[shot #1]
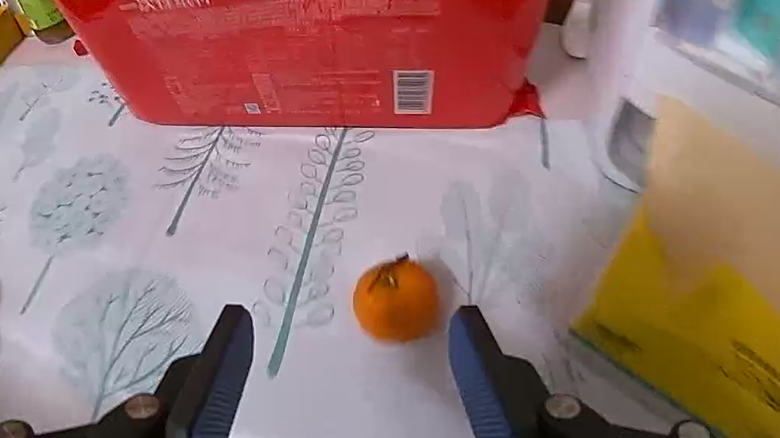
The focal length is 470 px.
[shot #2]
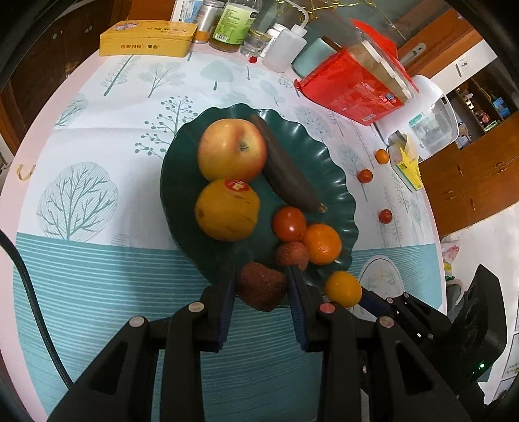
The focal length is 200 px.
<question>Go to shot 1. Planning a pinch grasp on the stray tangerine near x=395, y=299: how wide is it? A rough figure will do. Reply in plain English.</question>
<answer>Best guess: 4 centimetres.</answer>
